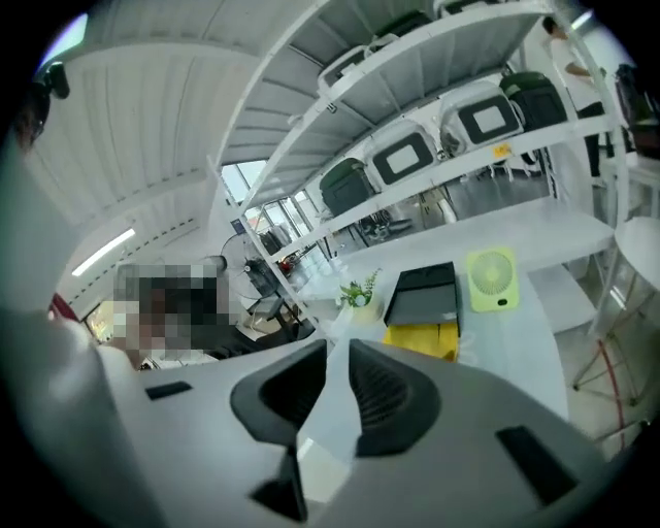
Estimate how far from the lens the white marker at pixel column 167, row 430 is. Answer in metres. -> white marker not visible
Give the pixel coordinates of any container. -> column 423, row 337
